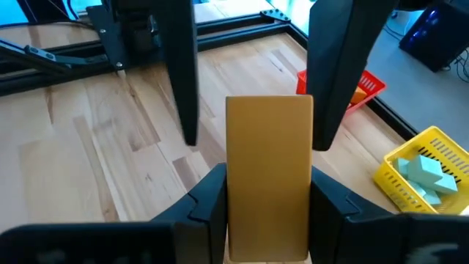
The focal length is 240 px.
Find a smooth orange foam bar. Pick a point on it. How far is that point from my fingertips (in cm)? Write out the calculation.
Where the fingertips would meet: pixel (262, 173), depth ≈ 10.9 cm
Smooth orange foam bar: pixel (269, 176), depth ≈ 8.2 cm
Forward = object depth − fingertip depth = 8.2 − 10.9 = -2.7 cm
Right of the fingertips ≈ 0.0 cm
Down from the fingertips ≈ -0.4 cm
Distance = √(forward² + right² + down²) = √((-2.7)² + 0.0² + (-0.4)²) = 2.7 cm
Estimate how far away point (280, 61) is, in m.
0.55
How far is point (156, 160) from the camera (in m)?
0.35
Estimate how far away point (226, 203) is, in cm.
8.6
